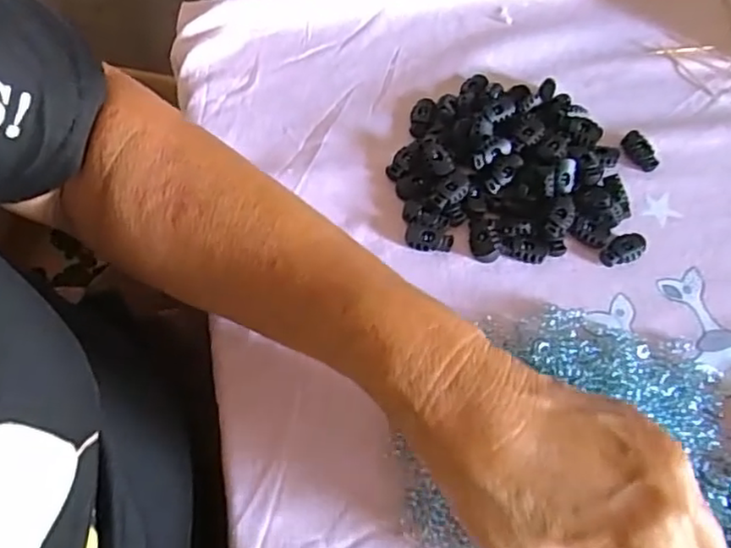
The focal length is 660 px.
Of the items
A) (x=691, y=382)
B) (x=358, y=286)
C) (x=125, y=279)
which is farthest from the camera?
(x=125, y=279)

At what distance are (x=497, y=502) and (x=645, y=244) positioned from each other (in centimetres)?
23.1

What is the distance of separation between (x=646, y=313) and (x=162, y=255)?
267mm

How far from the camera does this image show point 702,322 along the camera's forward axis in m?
0.38

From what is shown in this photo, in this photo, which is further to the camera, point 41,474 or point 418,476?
point 418,476

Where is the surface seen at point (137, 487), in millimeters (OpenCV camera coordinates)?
(-95, 89, 272)

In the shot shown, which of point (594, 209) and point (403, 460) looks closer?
point (403, 460)

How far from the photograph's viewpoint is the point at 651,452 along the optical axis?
23.0 centimetres

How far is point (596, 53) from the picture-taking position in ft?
1.58

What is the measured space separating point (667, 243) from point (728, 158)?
0.280 feet

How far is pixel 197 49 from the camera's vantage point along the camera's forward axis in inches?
17.89

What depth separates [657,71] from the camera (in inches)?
18.86

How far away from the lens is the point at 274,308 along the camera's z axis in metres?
0.27

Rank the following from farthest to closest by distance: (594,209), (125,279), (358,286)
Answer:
(125,279) → (594,209) → (358,286)

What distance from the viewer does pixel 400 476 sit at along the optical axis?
31.8cm

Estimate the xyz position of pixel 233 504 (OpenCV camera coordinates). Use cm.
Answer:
(-6.3, 11.1, 31.4)

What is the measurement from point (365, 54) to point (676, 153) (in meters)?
0.22

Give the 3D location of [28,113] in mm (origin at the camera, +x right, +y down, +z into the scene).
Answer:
(-129, -61, 250)

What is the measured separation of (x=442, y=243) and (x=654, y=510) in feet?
0.66

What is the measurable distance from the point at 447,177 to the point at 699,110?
20.6 centimetres

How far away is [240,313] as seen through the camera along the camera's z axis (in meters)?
0.29

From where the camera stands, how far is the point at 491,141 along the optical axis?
40.8 centimetres
